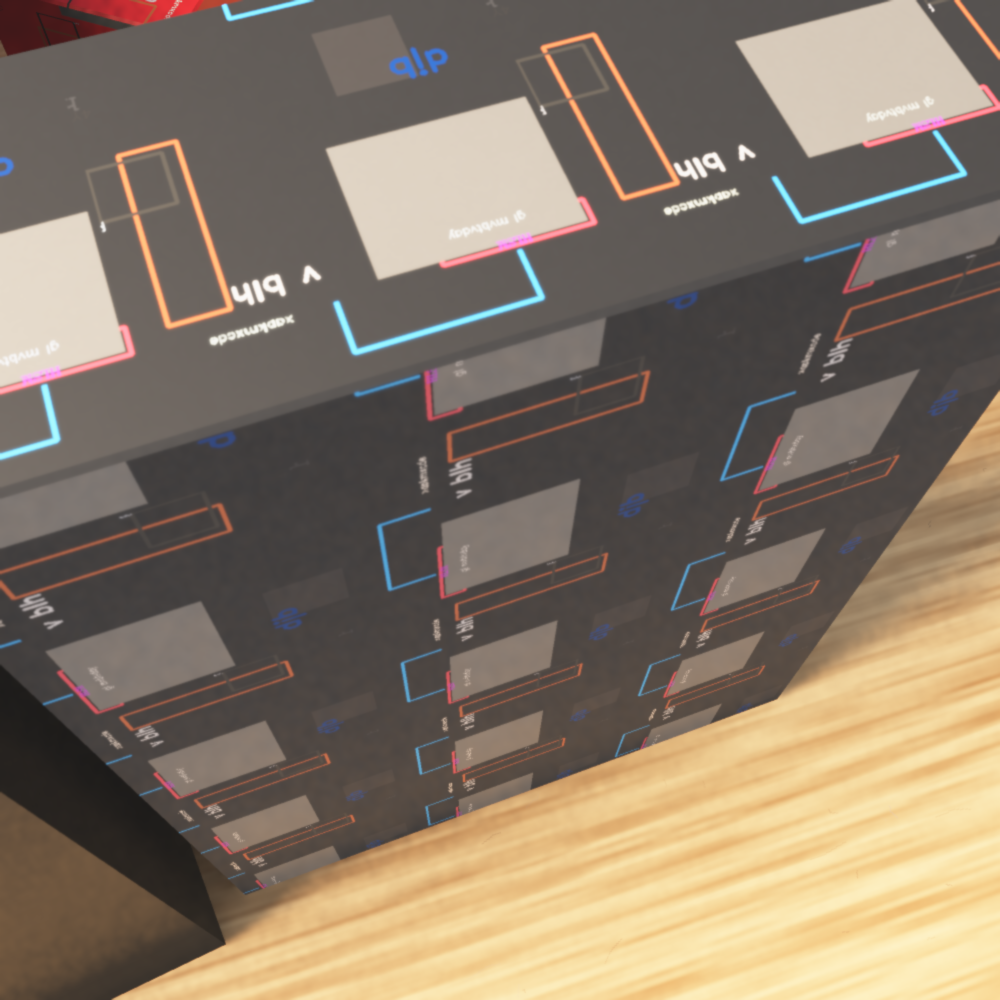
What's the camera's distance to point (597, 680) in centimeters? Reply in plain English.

From the viewpoint of this photo, point (597, 680) is 25.7 centimeters away.

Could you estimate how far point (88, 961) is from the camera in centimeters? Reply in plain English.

Point (88, 961) sits 26.0 centimeters from the camera.

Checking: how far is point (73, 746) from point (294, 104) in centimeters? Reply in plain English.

A string stretched from point (73, 746) to point (294, 104) would measure 13.3 centimeters.

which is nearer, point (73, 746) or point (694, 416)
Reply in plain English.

Between point (73, 746) and point (694, 416), the one closer to the camera is point (694, 416).

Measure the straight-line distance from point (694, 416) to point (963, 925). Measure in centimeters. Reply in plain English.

Going straight from point (694, 416) to point (963, 925) covers 21.6 centimeters.

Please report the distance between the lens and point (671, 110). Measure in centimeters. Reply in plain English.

From the viewpoint of this photo, point (671, 110) is 14.6 centimeters away.

